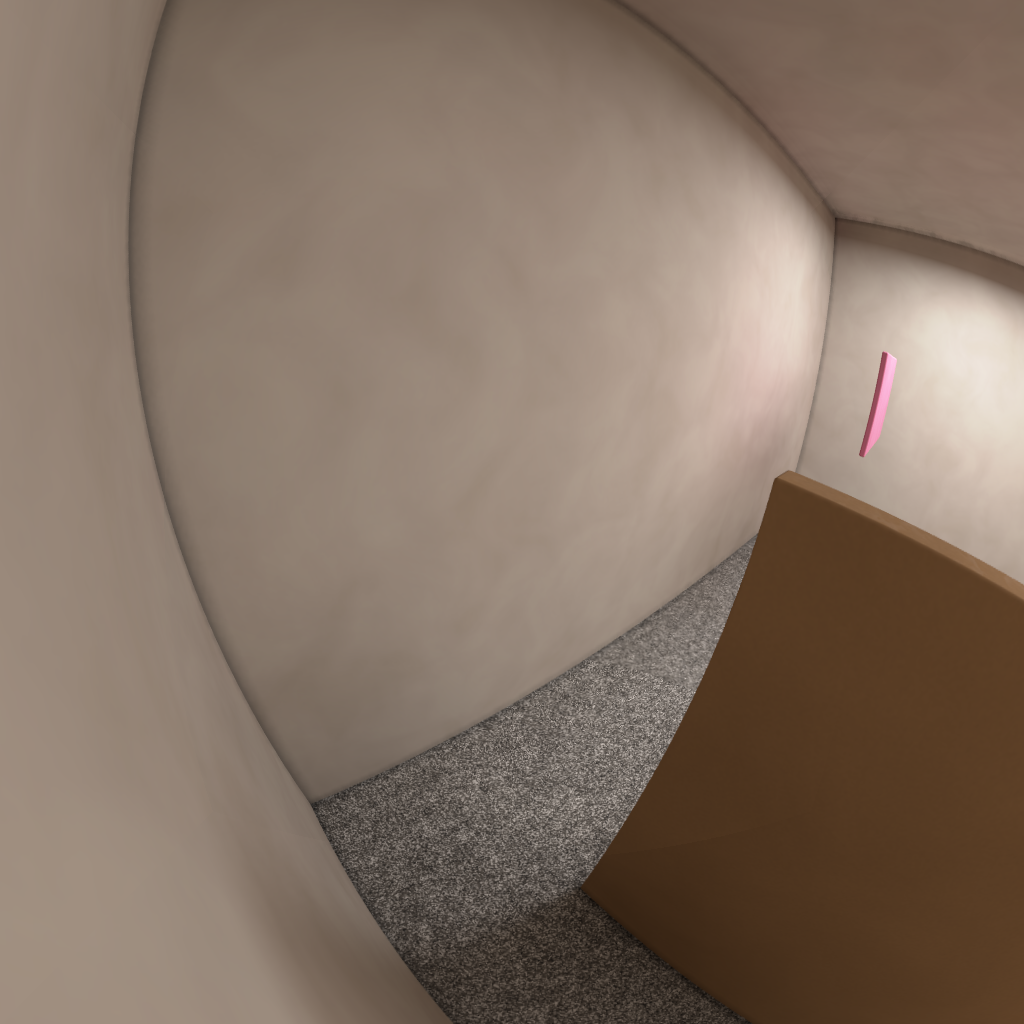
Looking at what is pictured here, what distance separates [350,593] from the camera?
1022mm

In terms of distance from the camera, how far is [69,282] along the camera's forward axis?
21.4cm

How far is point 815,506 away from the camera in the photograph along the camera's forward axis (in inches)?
14.19

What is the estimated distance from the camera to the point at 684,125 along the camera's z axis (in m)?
1.054

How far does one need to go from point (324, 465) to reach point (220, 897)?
2.609 ft

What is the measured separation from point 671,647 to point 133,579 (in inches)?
84.05

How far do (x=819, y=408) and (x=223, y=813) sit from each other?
4.033 m

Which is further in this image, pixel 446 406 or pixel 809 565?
pixel 446 406

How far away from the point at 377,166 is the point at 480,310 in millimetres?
407

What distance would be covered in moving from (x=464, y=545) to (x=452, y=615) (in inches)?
9.20

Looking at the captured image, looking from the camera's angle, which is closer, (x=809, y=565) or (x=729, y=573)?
(x=809, y=565)

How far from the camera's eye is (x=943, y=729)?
0.258 m

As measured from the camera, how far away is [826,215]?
6.971 ft

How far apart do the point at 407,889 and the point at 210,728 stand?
1.021 m

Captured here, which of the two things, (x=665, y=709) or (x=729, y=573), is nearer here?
(x=665, y=709)

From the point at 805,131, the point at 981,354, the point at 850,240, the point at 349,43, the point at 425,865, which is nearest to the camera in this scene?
the point at 349,43

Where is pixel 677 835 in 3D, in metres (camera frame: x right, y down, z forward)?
(0.304, 0.594, 0.621)

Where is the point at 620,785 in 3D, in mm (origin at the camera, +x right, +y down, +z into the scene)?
(393, 990, 1360)

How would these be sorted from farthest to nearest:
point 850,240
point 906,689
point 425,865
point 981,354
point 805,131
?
point 850,240 > point 981,354 > point 805,131 > point 425,865 > point 906,689

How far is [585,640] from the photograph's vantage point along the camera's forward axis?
6.150 feet

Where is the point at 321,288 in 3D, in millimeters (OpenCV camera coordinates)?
(-359, -421, 708)

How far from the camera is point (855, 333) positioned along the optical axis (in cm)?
250.9

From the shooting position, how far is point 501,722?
1621 millimetres
